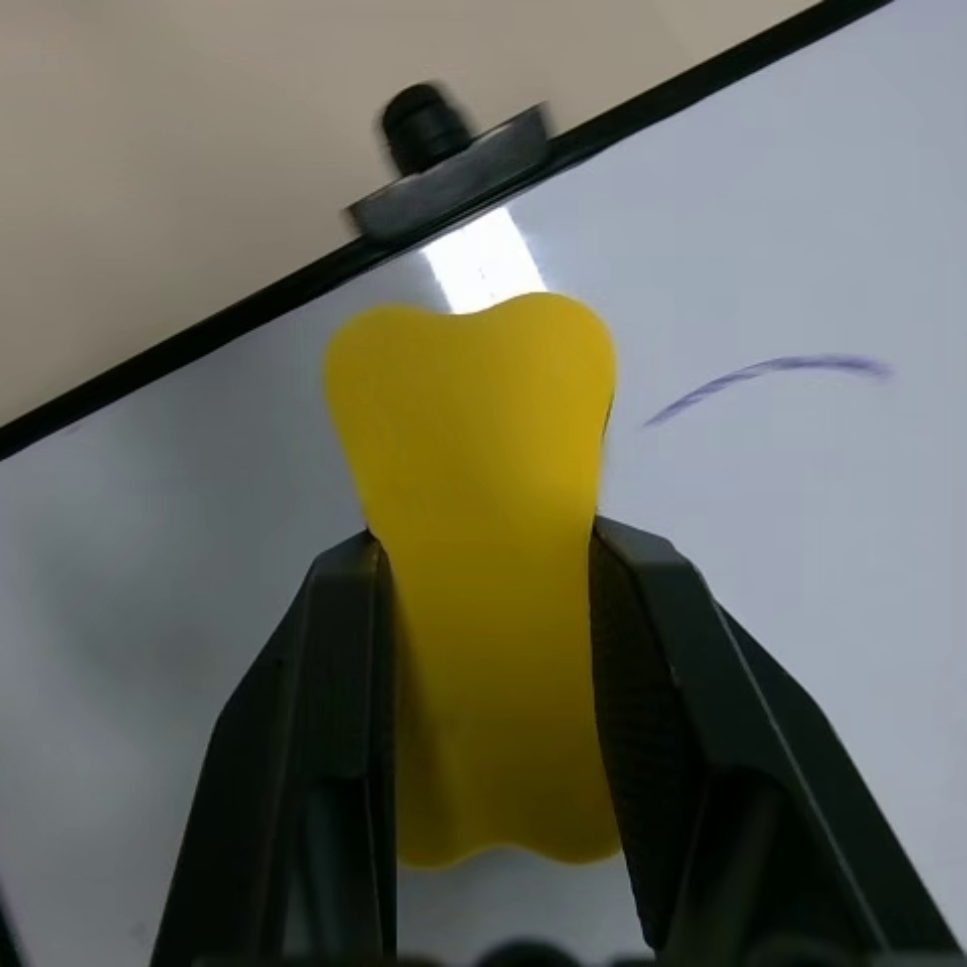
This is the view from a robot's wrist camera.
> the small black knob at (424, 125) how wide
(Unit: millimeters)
10 millimeters
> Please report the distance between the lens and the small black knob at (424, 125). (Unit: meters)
0.106 meters
